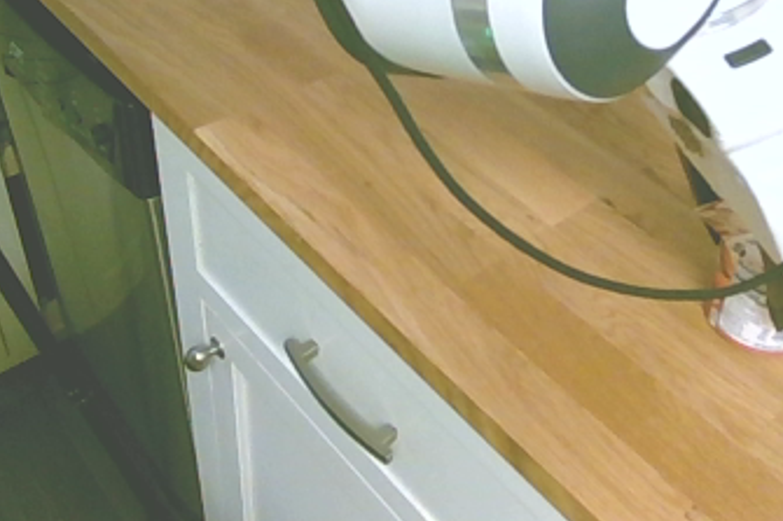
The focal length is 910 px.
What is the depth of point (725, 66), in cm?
41.6
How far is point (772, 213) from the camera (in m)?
0.413
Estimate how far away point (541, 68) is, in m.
0.351
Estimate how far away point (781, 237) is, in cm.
41.8
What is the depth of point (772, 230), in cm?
41.9
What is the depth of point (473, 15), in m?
0.358
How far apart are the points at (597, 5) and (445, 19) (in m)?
0.069
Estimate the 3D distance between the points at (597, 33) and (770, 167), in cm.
12.5
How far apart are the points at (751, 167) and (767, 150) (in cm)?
1.1
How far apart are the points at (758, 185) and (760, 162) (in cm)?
1.0
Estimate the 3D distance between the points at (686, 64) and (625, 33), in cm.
9.8
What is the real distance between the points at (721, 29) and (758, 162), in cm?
6.4
